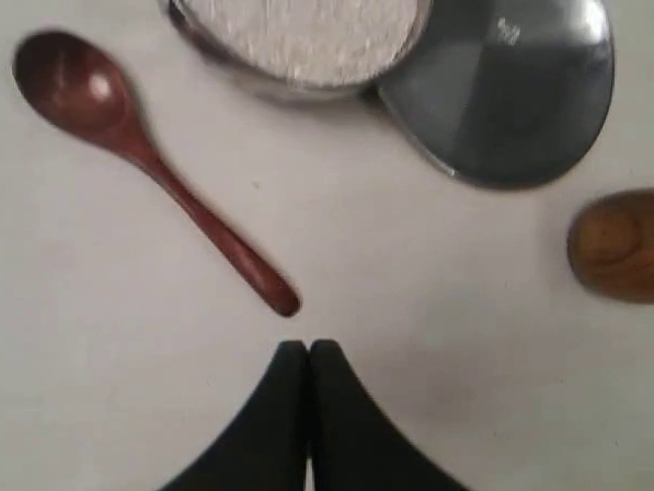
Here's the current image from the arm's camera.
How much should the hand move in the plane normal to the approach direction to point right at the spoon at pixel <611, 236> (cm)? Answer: 18.7 centimeters to the right, 4.3 centimeters down.
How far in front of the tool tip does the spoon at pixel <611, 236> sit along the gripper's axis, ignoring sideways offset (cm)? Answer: 21.0 centimeters.
